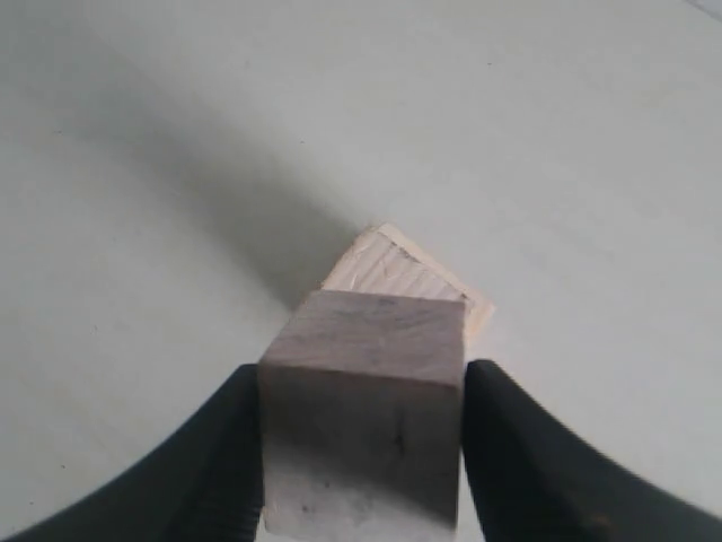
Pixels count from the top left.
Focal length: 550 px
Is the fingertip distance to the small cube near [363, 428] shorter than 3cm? Yes.
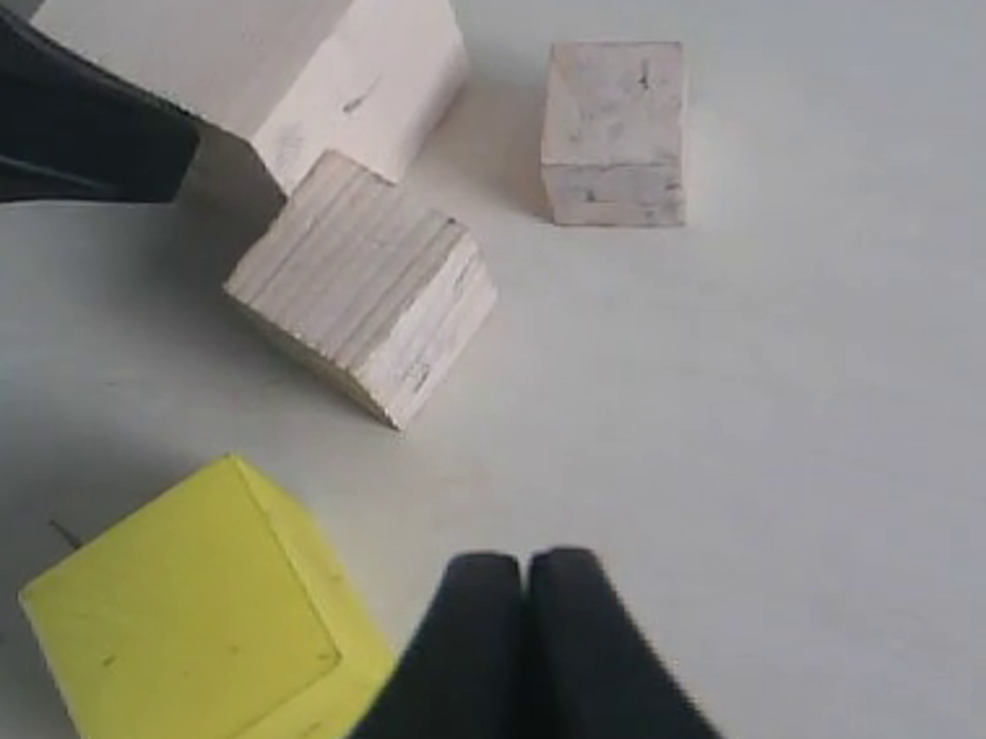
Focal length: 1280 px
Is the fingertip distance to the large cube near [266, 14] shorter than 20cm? No.
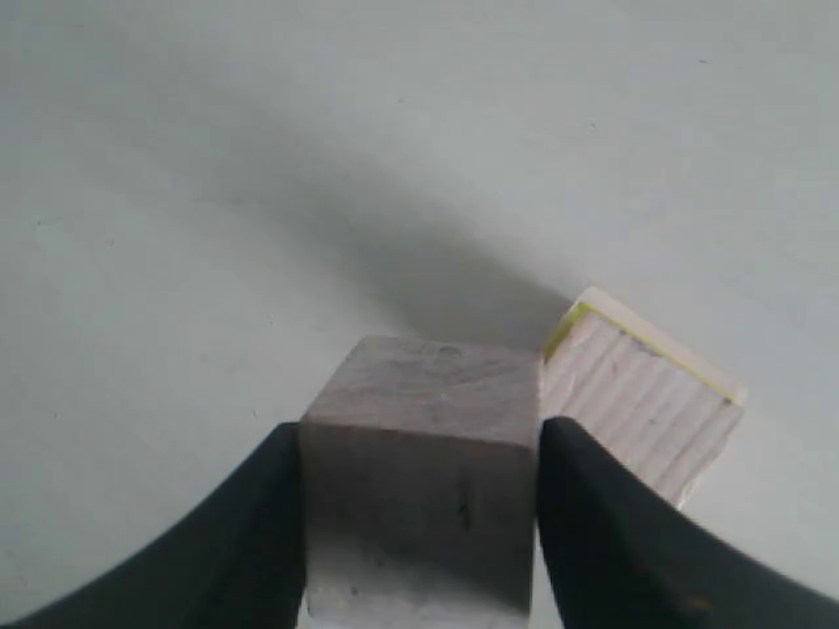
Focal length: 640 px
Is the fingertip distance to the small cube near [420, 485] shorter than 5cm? Yes.
